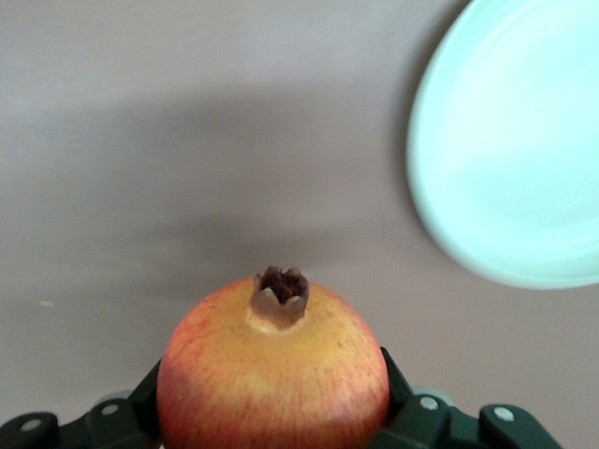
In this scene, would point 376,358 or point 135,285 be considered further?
point 135,285

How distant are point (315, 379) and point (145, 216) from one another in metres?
0.23

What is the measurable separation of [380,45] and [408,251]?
150 millimetres

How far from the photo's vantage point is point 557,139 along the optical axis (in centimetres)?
24.5

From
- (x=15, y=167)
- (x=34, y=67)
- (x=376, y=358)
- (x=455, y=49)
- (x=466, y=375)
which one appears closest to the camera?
(x=376, y=358)

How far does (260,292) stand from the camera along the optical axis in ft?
0.35

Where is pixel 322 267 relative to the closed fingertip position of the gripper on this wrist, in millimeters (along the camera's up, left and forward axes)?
(26, -27, 130)

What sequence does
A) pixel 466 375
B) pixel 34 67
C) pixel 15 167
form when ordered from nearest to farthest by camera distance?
pixel 34 67
pixel 15 167
pixel 466 375

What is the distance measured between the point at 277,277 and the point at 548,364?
33.2cm

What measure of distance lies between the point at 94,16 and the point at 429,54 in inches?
8.48

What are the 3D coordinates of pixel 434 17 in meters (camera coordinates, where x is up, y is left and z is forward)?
(0.129, -0.082, 0.222)

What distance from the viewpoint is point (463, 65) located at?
223mm

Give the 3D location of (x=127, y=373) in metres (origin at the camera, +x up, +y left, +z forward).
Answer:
(-0.142, 0.168, 0.346)

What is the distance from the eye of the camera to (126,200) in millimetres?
277

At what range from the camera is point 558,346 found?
318 millimetres

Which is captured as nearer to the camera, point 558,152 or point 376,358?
point 376,358

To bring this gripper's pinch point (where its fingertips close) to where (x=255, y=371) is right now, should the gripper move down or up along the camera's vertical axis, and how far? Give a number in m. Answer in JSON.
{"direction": "up", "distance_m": 0.021}

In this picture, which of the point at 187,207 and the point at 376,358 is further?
the point at 187,207

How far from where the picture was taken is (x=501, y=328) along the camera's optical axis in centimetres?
31.3

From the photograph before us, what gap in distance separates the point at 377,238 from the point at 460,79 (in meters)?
0.12

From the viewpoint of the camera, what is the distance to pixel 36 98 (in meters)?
0.25

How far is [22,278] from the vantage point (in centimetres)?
30.7

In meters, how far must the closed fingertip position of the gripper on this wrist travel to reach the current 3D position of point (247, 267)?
0.14

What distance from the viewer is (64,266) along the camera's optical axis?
0.30 metres

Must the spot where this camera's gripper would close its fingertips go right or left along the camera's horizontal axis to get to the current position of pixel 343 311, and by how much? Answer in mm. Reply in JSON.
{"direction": "right", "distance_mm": 24}

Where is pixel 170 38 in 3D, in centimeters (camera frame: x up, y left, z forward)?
(12.1, 8.5, 23.2)

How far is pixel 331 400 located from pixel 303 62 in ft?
0.68
